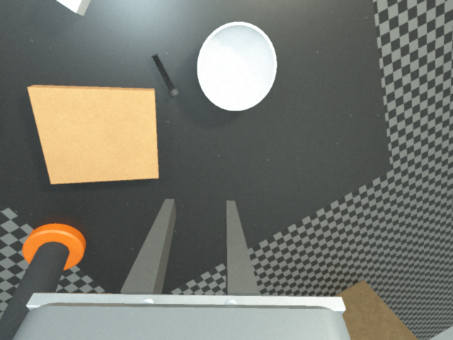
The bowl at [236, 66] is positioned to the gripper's right.
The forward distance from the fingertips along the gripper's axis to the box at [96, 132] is 21.3 centimeters.
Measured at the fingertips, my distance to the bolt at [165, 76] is 27.1 centimeters.
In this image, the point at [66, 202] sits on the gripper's left.
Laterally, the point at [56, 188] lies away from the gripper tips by 25.2 centimeters to the left.
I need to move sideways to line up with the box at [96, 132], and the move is 16.7 centimeters to the left.
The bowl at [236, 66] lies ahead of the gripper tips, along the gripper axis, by 29.9 centimeters.
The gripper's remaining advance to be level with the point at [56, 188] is 19.8 centimeters.
